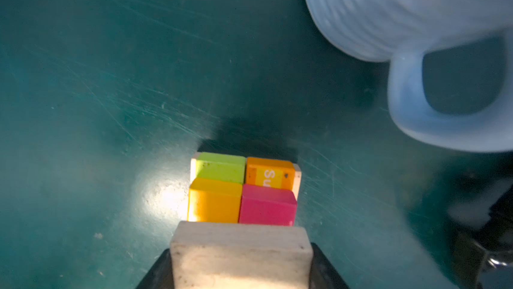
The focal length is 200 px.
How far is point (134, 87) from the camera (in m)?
0.143
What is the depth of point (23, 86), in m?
0.150
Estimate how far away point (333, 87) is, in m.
0.131
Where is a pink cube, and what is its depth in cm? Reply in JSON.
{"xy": [266, 206], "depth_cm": 10.9}
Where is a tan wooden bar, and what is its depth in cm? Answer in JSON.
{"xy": [238, 276], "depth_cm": 8.6}
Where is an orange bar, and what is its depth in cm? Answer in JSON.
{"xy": [269, 175], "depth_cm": 11.9}
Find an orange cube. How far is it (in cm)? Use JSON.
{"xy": [213, 200], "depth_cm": 11.1}
